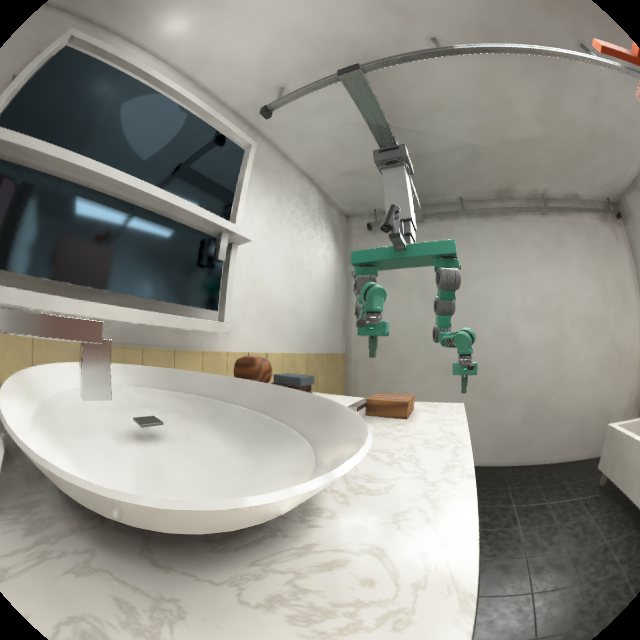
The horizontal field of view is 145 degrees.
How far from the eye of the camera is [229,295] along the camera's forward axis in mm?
1152

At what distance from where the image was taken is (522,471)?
1.444 metres

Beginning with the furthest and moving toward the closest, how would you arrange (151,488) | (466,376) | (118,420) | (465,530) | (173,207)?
1. (466,376)
2. (173,207)
3. (118,420)
4. (151,488)
5. (465,530)

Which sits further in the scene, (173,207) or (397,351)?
(397,351)

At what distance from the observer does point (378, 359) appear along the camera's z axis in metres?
2.422

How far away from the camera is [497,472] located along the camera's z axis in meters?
1.565

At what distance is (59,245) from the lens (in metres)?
0.481

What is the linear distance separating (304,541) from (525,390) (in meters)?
2.394

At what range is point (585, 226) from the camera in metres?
1.399

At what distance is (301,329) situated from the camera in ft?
6.263

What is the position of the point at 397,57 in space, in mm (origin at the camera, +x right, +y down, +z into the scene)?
(362, -1225, 680)

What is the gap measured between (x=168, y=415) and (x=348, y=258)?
245.4 centimetres

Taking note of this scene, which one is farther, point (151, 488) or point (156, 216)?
point (156, 216)

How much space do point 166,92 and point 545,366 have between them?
3295mm

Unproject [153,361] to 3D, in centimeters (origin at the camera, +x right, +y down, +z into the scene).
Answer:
(-70.2, 17.5, 89.9)

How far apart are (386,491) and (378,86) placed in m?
1.807

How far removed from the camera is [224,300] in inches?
44.74

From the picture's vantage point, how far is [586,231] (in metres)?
1.396

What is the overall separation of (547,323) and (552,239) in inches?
32.80

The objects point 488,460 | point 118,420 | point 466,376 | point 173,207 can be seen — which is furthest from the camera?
point 488,460

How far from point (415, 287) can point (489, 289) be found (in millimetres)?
730

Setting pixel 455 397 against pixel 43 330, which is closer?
pixel 43 330

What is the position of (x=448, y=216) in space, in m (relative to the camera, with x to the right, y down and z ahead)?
(1.276, -1.027, 2.146)
